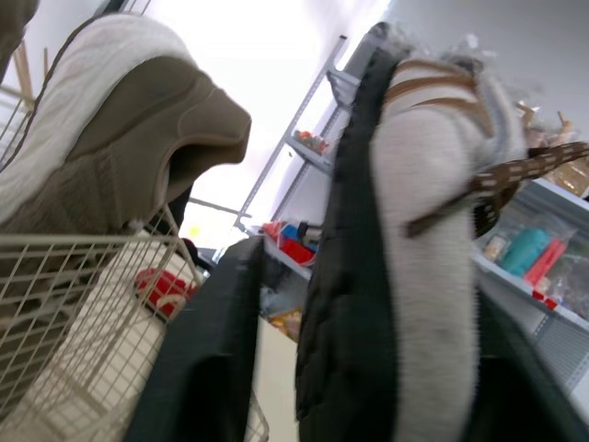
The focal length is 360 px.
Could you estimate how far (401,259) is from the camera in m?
0.063

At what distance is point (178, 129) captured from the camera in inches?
8.18

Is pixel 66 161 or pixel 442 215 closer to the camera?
pixel 442 215

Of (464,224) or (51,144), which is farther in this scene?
(51,144)

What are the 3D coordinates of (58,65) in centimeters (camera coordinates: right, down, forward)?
(-14.8, -9.4, 22.1)

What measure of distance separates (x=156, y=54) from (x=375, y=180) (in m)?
0.194

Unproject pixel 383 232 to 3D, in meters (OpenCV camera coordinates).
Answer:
(0.015, 0.002, 0.066)

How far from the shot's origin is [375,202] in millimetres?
69

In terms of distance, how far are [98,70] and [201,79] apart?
2.28 inches

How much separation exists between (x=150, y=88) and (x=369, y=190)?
181mm

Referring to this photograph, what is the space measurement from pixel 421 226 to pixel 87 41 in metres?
0.235

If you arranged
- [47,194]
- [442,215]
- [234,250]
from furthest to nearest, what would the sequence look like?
[47,194] > [234,250] > [442,215]

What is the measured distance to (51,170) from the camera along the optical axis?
0.200 metres

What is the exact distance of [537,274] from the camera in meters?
1.338

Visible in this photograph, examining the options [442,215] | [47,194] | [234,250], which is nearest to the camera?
[442,215]

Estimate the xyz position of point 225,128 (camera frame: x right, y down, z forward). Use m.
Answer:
(-0.042, -0.053, 0.214)

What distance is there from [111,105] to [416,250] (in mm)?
202

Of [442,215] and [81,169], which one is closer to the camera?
[442,215]

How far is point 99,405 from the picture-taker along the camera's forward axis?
0.310 metres

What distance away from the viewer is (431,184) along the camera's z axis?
0.065m

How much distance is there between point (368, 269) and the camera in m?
0.064

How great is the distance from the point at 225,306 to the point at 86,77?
0.663 feet

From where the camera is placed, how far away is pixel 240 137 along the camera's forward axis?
218 millimetres
